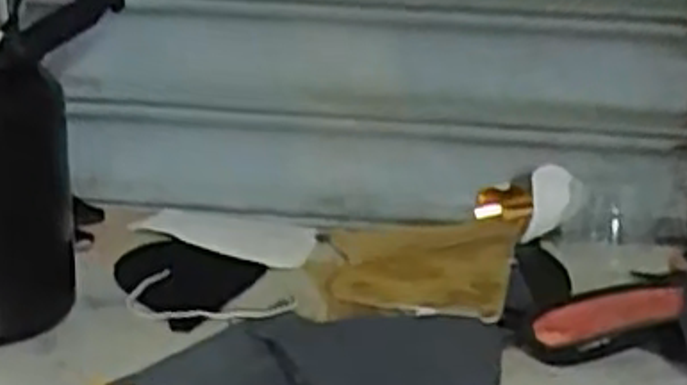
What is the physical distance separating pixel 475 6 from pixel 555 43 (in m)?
0.073

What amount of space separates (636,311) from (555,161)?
21.1 cm

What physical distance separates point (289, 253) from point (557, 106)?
8.33 inches

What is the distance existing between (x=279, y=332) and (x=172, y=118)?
254mm

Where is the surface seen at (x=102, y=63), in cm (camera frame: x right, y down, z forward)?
(-17.2, -9.2, 77.6)

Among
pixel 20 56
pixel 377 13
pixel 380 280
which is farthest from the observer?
pixel 377 13

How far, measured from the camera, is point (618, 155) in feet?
2.488

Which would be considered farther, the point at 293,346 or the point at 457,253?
the point at 457,253

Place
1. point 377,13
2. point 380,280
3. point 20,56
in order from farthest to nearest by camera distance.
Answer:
point 377,13
point 380,280
point 20,56

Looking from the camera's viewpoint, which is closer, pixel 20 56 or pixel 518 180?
pixel 20 56

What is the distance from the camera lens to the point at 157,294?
0.657 m

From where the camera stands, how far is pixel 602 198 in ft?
2.444

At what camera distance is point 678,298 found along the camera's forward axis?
592mm

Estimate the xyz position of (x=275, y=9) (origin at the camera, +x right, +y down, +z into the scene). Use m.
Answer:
(-0.046, -0.123, 0.732)

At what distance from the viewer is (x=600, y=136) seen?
752mm

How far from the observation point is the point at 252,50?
2.478 feet

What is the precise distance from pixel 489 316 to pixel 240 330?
0.458ft

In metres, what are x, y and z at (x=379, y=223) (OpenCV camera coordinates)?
(0.025, 0.022, 0.771)

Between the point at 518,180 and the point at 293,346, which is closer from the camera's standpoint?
the point at 293,346

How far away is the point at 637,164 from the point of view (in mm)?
757

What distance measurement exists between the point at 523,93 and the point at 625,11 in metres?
0.090

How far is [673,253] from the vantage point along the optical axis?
74.1cm

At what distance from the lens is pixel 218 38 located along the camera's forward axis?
0.750m
